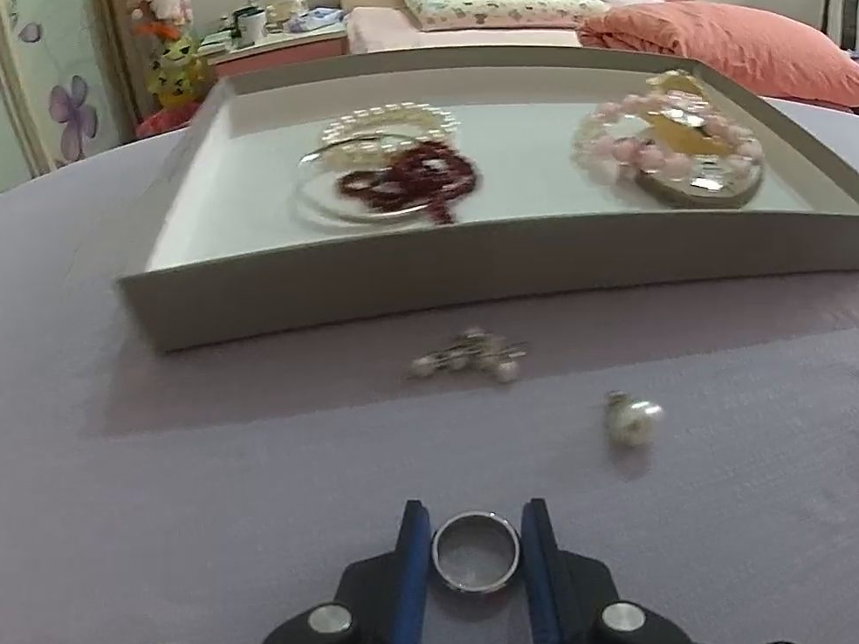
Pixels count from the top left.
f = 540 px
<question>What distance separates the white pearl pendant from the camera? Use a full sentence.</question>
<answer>The camera's distance to the white pearl pendant comes out to 14.1 centimeters.</answer>
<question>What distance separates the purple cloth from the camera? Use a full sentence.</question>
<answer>The camera's distance to the purple cloth comes out to 12.1 centimeters.</answer>
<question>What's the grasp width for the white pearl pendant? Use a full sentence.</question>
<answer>The width across the white pearl pendant works out to 1.5 centimeters.</answer>
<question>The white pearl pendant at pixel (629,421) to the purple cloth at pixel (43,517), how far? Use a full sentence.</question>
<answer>A straight line from the white pearl pendant to the purple cloth would be 17.8 centimeters long.</answer>
